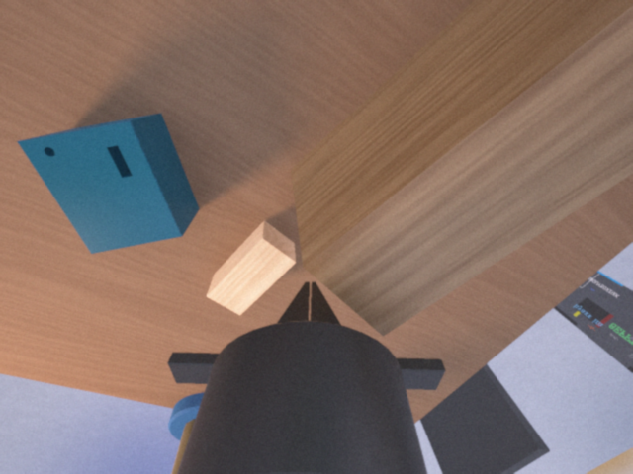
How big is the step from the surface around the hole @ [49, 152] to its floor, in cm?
0.6

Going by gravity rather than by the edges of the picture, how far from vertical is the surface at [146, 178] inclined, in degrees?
90

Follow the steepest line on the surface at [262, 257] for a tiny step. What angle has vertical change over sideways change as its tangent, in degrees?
0

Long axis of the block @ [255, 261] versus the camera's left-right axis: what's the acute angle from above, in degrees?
46

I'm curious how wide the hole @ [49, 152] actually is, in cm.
0.6

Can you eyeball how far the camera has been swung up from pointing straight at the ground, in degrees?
29

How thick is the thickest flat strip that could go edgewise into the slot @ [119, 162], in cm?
0.7

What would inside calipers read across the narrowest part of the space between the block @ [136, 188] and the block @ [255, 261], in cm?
4.9

